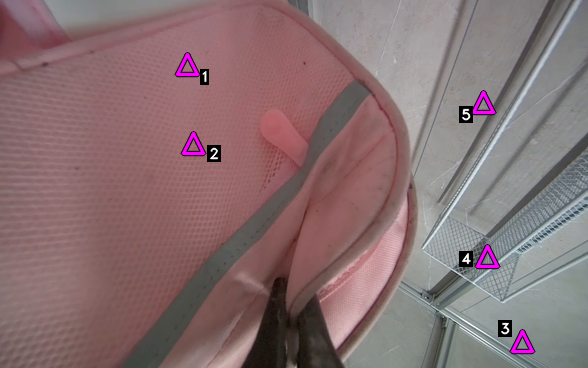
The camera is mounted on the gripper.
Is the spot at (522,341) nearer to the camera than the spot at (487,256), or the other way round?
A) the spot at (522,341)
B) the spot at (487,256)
B
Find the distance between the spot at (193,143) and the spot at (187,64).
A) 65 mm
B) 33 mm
B
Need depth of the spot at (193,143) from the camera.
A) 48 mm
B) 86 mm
B
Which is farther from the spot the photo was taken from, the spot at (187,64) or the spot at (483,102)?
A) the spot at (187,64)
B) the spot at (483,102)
B
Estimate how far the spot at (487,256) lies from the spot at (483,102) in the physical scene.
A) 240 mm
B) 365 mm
A
